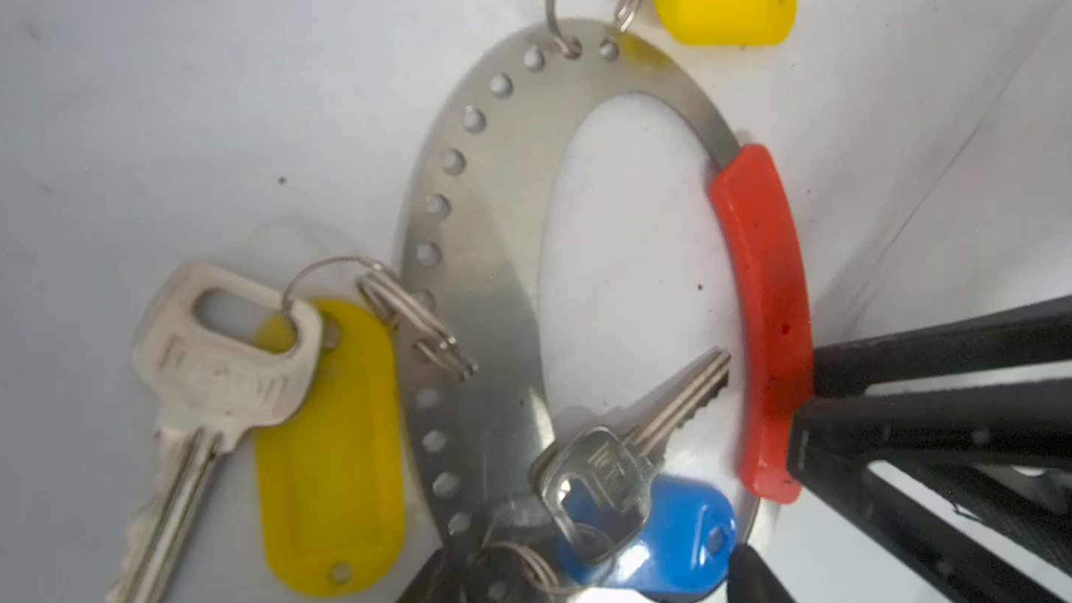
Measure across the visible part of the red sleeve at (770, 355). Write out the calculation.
Physical size ~ 8.1 cm
Opposite edges: (748, 144), (786, 504)
Apparent size = sqrt((786 - 748)**2 + (504 - 144)**2) = 362 px
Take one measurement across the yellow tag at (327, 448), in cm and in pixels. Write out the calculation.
Physical size ~ 4.9 cm
Opposite edges: (318, 299), (337, 596)
Apparent size = sqrt((337 - 318)**2 + (596 - 299)**2) = 298 px
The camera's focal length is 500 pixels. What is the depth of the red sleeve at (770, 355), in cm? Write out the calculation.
Depth = focal length * physical size / apparent size = 500 * 8.1 / 362 = 11.2 cm
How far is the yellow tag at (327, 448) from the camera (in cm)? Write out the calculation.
Depth = focal length * physical size / apparent size = 500 * 4.9 / 298 = 8.2 cm
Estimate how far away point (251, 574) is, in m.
0.083
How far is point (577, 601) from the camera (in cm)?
10.7
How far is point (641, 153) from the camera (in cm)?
10.7
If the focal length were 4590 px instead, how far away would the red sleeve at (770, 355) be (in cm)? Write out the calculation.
Depth = focal length * physical size / apparent size = 4590 * 8.1 / 362 = 102.7 cm
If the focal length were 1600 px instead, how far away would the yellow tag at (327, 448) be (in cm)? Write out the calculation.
Depth = focal length * physical size / apparent size = 1600 * 4.9 / 298 = 26.3 cm
